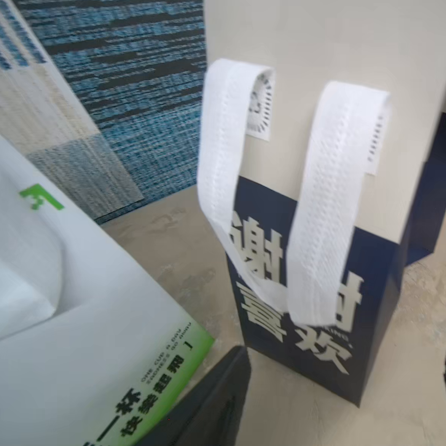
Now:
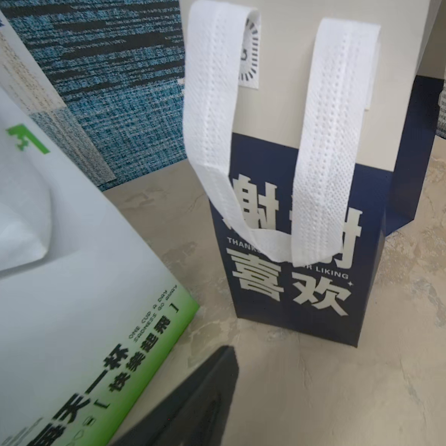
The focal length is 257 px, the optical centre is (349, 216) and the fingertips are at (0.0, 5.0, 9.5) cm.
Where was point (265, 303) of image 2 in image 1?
[270, 341]
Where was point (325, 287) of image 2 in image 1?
[326, 341]
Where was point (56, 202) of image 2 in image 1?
[68, 257]
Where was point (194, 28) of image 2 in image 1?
[209, 90]
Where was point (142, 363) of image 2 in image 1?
[154, 404]
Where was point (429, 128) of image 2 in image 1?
out of view
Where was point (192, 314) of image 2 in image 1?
[206, 349]
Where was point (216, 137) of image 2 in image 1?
[222, 196]
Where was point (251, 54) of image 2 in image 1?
[264, 108]
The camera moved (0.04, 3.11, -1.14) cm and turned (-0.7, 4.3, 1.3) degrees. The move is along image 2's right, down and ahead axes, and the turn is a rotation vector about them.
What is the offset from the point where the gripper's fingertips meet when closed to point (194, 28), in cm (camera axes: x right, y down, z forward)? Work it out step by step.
In image 1: (209, 90)
Lens distortion: small
Corrected for the turn = (209, 90) rotated by (0.7, -4.3, -1.3) degrees = (179, 84)
Parallax in y = 84 - 28 = 56 px
Pixels from centre = 84 - 216 = -132 px
Depth = (focal length * move down - pixels from centre * move ahead) / parallax = (257 * 3.11 - (-132) * (-1.14)) / 56 = (799.27 - 150.48) / 56 = 648.79 / 56 = 11.6 cm
Right of the camera ≈ -7.0 cm
Down from the camera ≈ -8.0 cm
Offset = (right, down, depth) - fingertips = (-7.0, -8.0, 11.6) - (0.0, 5.0, 9.5) = (-7.0, -13.0, 2.1) cm
Between the fingers? no
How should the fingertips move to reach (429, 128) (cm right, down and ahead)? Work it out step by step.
In image 1: out of view, so can't triangulate
Estimated depth ≈ 24.8 cm
Right of the camera ≈ 7.8 cm
Down from the camera ≈ -7.9 cm
Offset = (right, down, depth) - fingertips = (7.8, -7.9, 24.8) - (0.0, 5.0, 9.5) = (7.8, -12.9, 15.3) cm
Between the fingers? no
